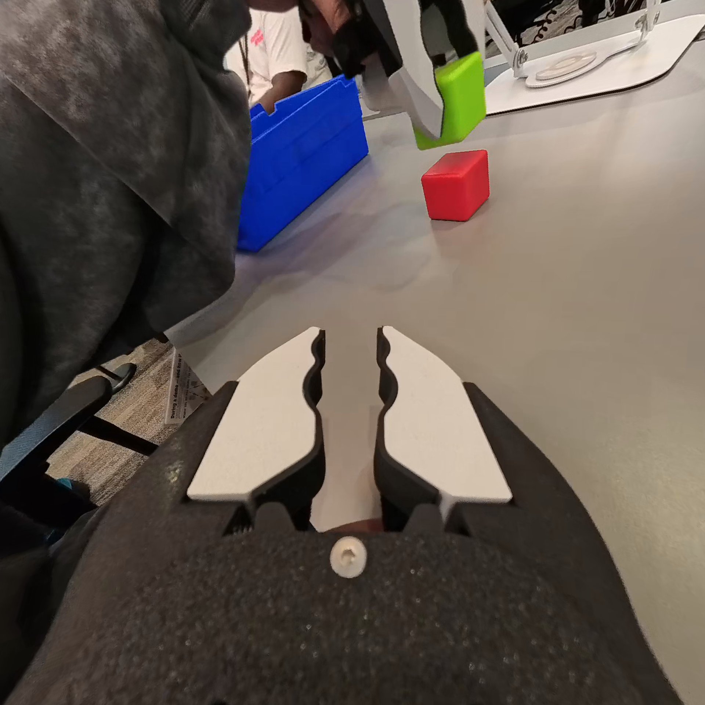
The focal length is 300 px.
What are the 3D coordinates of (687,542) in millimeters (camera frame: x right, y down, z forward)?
(115, 65, 101)

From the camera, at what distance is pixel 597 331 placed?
0.16m

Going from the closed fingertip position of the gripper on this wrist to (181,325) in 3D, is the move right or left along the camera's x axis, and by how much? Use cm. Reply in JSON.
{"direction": "left", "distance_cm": 20.7}

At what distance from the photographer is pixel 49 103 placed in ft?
0.59

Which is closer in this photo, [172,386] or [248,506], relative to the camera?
[248,506]

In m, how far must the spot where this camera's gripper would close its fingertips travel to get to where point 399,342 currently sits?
0.04

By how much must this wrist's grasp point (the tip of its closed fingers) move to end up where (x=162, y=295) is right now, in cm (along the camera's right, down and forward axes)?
(-18.5, -4.7, 14.5)

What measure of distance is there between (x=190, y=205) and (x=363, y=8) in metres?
0.18

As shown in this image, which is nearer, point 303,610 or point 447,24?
point 303,610

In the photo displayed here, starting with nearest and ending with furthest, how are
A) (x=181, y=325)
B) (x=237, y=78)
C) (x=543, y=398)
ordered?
(x=543, y=398), (x=237, y=78), (x=181, y=325)

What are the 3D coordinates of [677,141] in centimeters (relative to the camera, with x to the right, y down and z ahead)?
(24.7, -16.0, 22.5)

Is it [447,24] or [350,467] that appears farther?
[447,24]

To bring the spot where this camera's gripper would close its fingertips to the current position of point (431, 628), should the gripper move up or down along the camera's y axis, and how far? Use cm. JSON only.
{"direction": "down", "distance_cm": 4.9}

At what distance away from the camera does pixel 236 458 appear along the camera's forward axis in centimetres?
6.9

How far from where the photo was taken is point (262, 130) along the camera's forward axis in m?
0.54

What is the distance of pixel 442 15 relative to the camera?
0.682 feet

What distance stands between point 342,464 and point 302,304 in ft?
0.54

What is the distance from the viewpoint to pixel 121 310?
0.923ft

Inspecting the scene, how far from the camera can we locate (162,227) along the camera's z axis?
26.4 cm

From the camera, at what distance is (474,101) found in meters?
0.22

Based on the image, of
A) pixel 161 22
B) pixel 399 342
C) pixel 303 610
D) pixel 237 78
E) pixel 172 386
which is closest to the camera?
pixel 303 610

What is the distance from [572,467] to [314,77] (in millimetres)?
1582

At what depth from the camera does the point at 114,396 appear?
5.881 ft

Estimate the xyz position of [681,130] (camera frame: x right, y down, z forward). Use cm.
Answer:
(25.6, -17.3, 23.1)

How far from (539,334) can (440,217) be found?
0.16 metres

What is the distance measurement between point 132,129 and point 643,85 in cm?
46.2

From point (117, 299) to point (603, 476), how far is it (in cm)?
34.8
